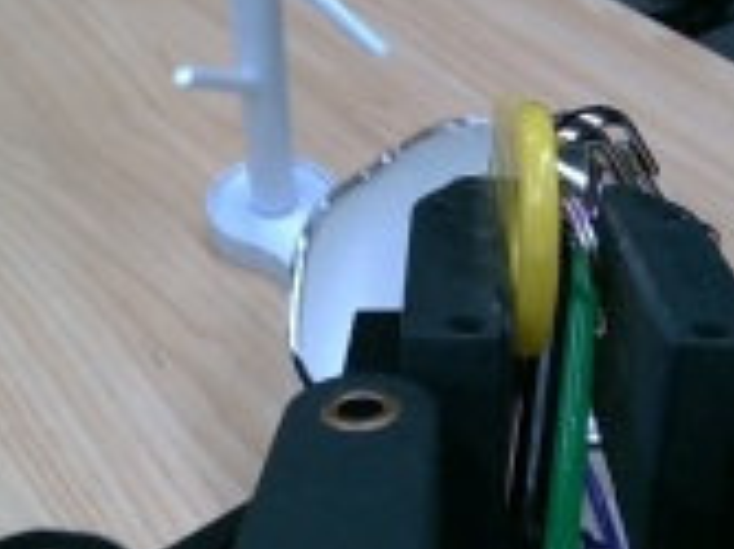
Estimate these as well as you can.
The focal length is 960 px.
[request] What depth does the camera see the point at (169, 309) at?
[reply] About 41 cm
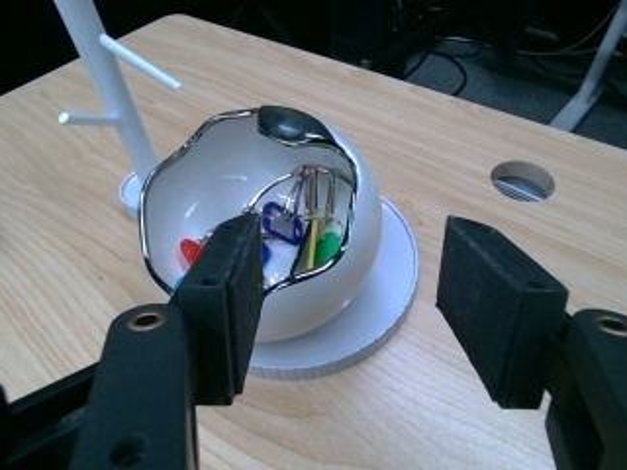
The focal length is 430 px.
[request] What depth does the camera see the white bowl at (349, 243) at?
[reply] About 20 cm
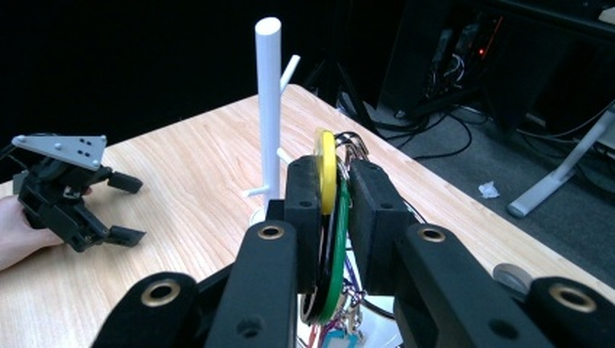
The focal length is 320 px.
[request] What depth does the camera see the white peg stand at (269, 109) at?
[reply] About 29 cm
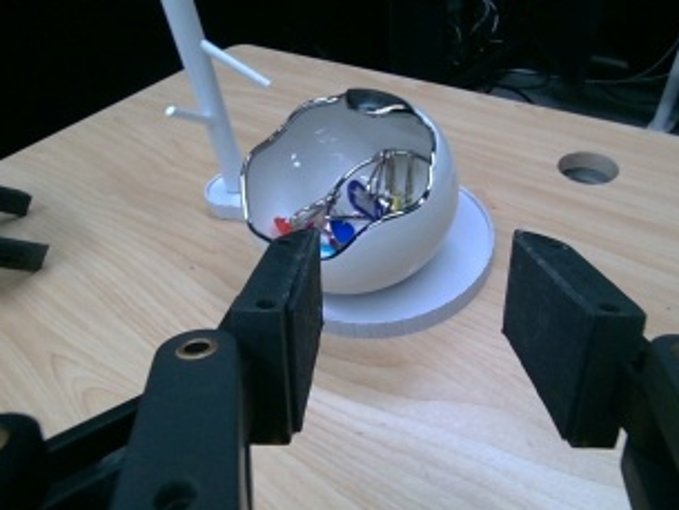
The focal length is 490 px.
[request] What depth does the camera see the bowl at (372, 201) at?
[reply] About 35 cm
